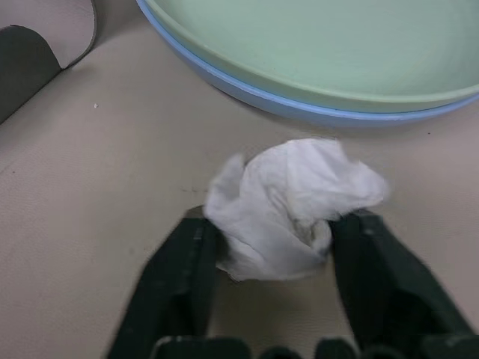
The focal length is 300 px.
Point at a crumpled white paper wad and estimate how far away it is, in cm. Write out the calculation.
Position in the image: (291, 194)
Edge pixels: (220, 268), (340, 144)
Apparent size = √((340 − 220)² + (268 − 144)²) = 173 px
True size ≈ 5.3 cm
Depth = focal length × true size / apparent size = 300 × 5.3 / 173 = 9.2 cm
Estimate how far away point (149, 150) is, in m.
0.123
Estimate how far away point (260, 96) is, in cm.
10.7
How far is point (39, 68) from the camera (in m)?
0.118
